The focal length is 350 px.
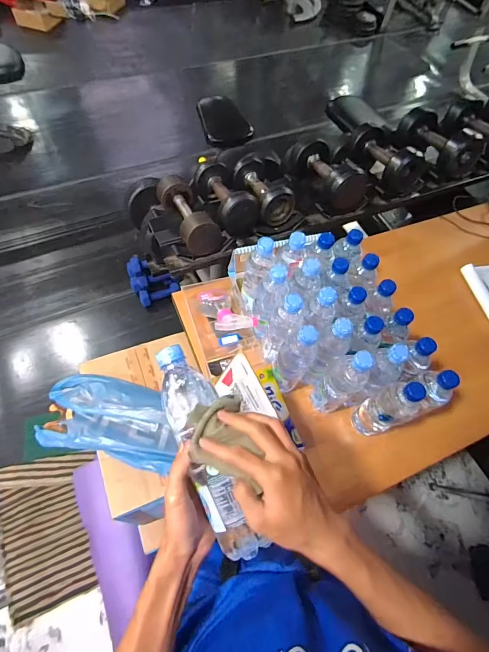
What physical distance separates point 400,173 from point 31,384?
5.614ft

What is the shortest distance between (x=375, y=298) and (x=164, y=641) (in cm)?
64.4

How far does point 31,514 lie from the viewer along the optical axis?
139.0 centimetres

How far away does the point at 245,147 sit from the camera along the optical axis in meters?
2.02

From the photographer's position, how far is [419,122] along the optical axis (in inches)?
48.36

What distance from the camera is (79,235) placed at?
208.5 cm

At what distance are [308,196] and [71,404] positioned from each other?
88.9 centimetres

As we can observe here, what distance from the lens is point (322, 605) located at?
37.8cm

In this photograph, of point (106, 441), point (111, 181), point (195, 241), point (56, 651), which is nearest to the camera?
point (106, 441)

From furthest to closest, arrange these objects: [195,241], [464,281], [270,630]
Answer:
1. [464,281]
2. [195,241]
3. [270,630]

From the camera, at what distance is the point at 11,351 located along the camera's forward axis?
1.75 m

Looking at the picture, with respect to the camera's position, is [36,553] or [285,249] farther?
[36,553]

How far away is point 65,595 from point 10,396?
2.997 feet

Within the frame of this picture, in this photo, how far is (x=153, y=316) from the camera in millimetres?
1932

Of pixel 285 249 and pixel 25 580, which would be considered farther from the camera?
pixel 25 580

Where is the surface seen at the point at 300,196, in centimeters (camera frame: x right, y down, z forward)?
(18.2, -41.8, 114.7)

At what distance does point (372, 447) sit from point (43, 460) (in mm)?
1333

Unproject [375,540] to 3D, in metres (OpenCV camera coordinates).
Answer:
(0.534, 0.876, 1.445)

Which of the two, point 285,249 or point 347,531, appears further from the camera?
point 285,249

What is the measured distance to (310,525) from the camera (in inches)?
13.11

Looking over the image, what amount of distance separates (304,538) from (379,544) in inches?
54.89

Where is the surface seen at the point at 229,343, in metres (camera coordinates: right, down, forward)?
(-0.035, 0.042, 0.855)

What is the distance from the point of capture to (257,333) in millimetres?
800
